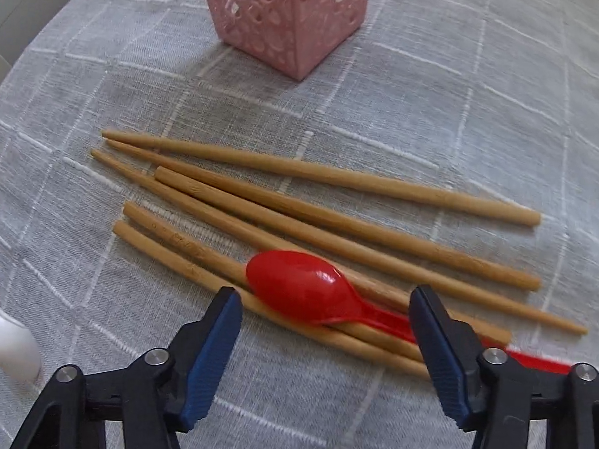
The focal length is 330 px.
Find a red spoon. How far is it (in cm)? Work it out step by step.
Location: (303, 285)
Endpoints: (323, 325), (341, 271)
Size in pixels = sqrt((341 - 323)**2 + (325 - 271)**2) = 57 px
Actual size ~ 2.2 cm
Distance from the camera = focal length * actual size / size in pixels = 330 * 2.2 / 57 = 12.7 cm
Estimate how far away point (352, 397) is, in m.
0.122
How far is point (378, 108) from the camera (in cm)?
16.3
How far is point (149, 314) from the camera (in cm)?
13.0
